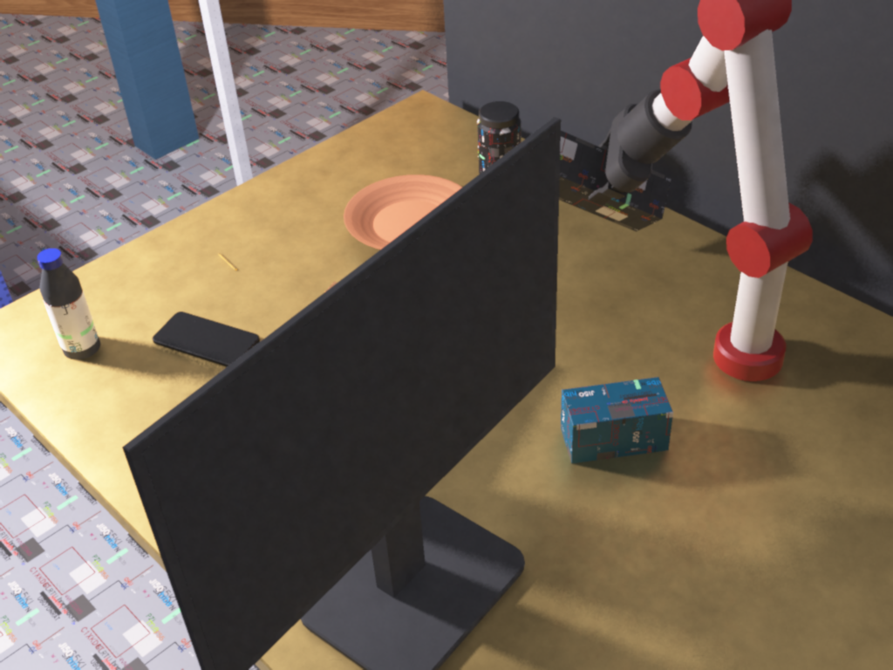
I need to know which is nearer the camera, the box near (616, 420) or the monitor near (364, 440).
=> the monitor
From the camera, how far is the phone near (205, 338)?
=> approximately 1.56 meters
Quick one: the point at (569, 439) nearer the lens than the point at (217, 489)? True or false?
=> false
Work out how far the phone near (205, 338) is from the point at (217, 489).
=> approximately 0.72 meters
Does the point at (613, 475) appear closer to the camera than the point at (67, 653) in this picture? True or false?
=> true
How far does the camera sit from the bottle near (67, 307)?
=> approximately 1.50 meters
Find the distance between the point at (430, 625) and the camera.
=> approximately 1.19 meters
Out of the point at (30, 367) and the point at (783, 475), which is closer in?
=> the point at (783, 475)
